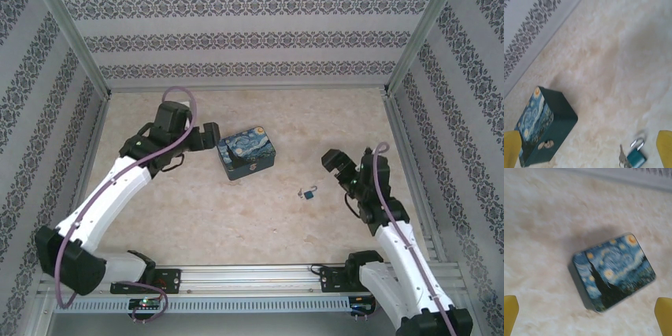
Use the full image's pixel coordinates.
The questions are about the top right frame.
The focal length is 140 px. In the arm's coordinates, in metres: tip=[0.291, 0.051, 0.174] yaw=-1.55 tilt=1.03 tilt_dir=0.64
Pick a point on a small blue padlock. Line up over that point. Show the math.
Small blue padlock: pixel (636, 158)
Where the gripper would land: (665, 133)
Error right in the picture: about -0.047 m
Error up in the picture: about -0.038 m
Picture right, in the arm's axes = (cos(yaw), sin(yaw)) = (cos(-1.55), sin(-1.55)) = (0.021, -1.000)
Picture up, in the arm's axes = (-sin(yaw), cos(yaw)) = (1.000, 0.021)
Move = error right * picture right + error up * picture up = -0.047 * (0.021, -1.000) + (-0.038) * (1.000, 0.021) = (-0.039, 0.046) m
Target = tip + move = (0.291, 0.051) + (-0.039, 0.046) = (0.252, 0.097) m
Distance to move = sqrt((-0.039)^2 + 0.046^2) = 0.060 m
Lined up before the move (within 0.02 m)? 0.060 >= 0.02, so no
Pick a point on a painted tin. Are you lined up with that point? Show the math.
Painted tin: pixel (546, 127)
Where the gripper would land: (665, 133)
Error right in the picture: about -0.214 m
Error up in the picture: about 0.012 m
Picture right, in the arm's axes = (cos(yaw), sin(yaw)) = (cos(-1.55), sin(-1.55)) = (0.021, -1.000)
Picture up, in the arm's axes = (-sin(yaw), cos(yaw)) = (1.000, 0.021)
Move = error right * picture right + error up * picture up = -0.214 * (0.021, -1.000) + 0.012 * (1.000, 0.021) = (0.008, 0.214) m
Target = tip + move = (0.291, 0.051) + (0.008, 0.214) = (0.299, 0.265) m
Distance to move = sqrt(0.008^2 + 0.214^2) = 0.214 m
Lined up (within 0.02 m)? 0.214 >= 0.02, so no
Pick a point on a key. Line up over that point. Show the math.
Key: pixel (622, 157)
Where the gripper would land: (665, 133)
Error right in the picture: about -0.078 m
Error up in the picture: about -0.040 m
Picture right, in the arm's axes = (cos(yaw), sin(yaw)) = (cos(-1.55), sin(-1.55)) = (0.021, -1.000)
Picture up, in the arm's axes = (-sin(yaw), cos(yaw)) = (1.000, 0.021)
Move = error right * picture right + error up * picture up = -0.078 * (0.021, -1.000) + (-0.040) * (1.000, 0.021) = (-0.042, 0.077) m
Target = tip + move = (0.291, 0.051) + (-0.042, 0.077) = (0.249, 0.128) m
Distance to move = sqrt((-0.042)^2 + 0.077^2) = 0.088 m
Lined up before the move (within 0.02 m)? 0.088 >= 0.02, so no
